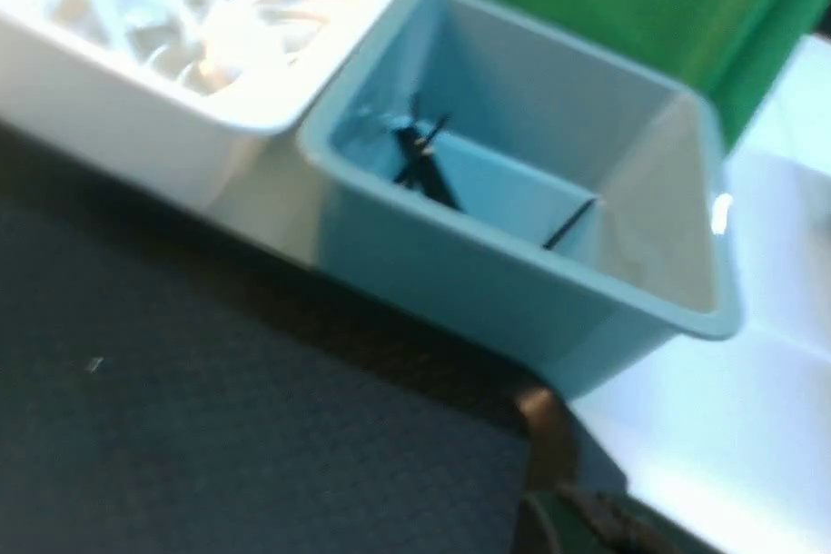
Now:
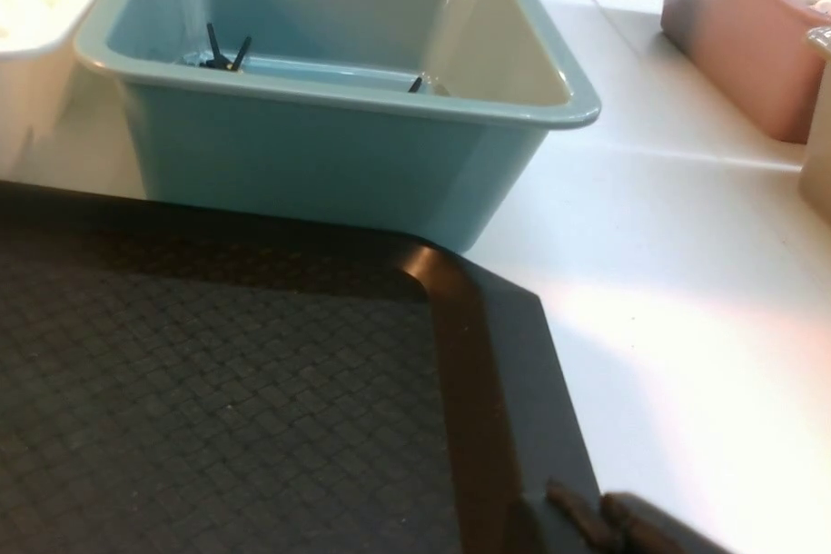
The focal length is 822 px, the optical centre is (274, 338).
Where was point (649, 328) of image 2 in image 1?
[722, 530]
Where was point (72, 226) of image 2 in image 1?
[243, 272]
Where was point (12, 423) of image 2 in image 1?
[155, 450]
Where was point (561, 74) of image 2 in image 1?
[715, 283]
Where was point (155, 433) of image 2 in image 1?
[264, 496]
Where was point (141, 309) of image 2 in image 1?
[281, 372]
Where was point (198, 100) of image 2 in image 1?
[386, 215]
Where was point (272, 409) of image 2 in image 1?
[365, 505]
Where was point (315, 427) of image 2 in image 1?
[396, 534]
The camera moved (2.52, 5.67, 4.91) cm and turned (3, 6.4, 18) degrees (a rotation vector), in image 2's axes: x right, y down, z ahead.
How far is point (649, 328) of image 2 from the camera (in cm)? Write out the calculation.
Same point in image 1: (722, 530)
Lens distortion: small
With the camera's turn undone = (722, 530) rotated by (-3, -6.4, -18) degrees = (655, 435)
Parallax in y = 435 - 328 = 107 px
Pixels from centre = 435 - 338 = 97 px
Depth = (focal length * move down - pixels from centre * move ahead) / parallax = (822 * 5.67 - 97 * 4.91) / 107 = (4660.74 - 476.27) / 107 = 4184.47 / 107 = 39.1 cm
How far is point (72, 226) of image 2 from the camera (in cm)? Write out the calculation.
Same point in image 1: (243, 272)
Lens distortion: small
With the camera's turn undone = (243, 272) rotated by (-3, -6.4, -18) degrees = (140, 341)
Parallax in y = 341 - 226 = 115 px
Pixels from centre = 341 - 338 = 3 px
Depth = (focal length * move down - pixels from centre * move ahead) / parallax = (822 * 5.67 - 3 * 4.91) / 115 = (4660.74 - 14.73) / 115 = 4646.01 / 115 = 40.4 cm
